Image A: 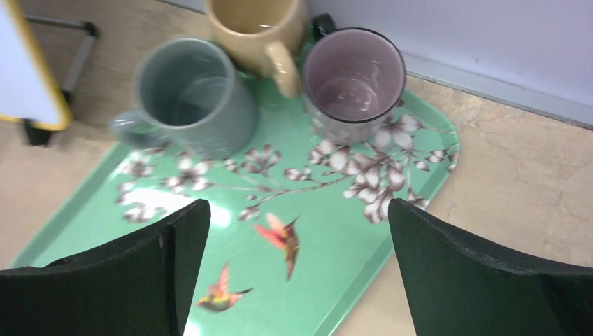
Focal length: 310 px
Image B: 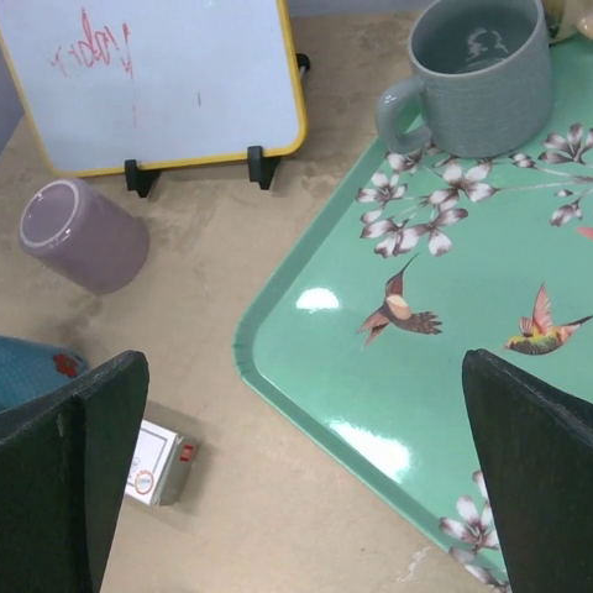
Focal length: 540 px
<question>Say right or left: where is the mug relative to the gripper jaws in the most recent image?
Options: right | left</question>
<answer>left</answer>
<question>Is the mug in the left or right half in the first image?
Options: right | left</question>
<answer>left</answer>
